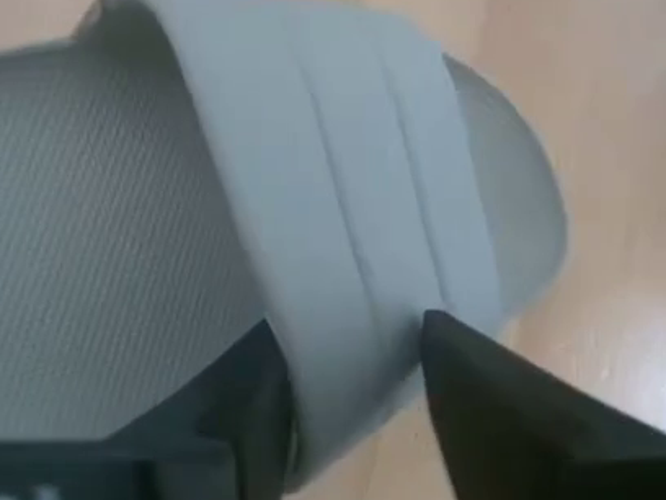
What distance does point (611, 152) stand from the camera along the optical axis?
0.749ft

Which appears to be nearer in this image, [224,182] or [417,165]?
[224,182]

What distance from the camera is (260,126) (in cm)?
9.3

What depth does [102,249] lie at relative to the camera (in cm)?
12.6

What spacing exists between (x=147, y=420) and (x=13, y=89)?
0.291 feet

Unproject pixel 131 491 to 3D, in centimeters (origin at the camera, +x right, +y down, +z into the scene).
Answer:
(-1.3, 1.6, 3.4)

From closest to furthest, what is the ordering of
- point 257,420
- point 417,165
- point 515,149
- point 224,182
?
point 257,420, point 224,182, point 417,165, point 515,149

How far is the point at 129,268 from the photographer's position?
12.9 centimetres

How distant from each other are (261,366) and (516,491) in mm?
38

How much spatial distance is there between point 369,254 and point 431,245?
17 millimetres

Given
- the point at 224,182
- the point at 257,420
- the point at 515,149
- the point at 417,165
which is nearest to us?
the point at 257,420

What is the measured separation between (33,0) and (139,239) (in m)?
0.068

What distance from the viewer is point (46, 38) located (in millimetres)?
135

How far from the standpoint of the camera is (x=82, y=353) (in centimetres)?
12.4

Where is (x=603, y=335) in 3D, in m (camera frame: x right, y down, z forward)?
(0.111, 0.035, 0.222)

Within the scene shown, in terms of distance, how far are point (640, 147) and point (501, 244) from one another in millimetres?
119

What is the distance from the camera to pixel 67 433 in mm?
124

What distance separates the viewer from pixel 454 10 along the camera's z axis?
0.636 feet

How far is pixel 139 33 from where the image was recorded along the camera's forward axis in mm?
119

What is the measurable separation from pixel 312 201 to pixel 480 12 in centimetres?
14.2

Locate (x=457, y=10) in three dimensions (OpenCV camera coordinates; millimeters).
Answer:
(45, -87, 194)

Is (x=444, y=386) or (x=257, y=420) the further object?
(x=444, y=386)
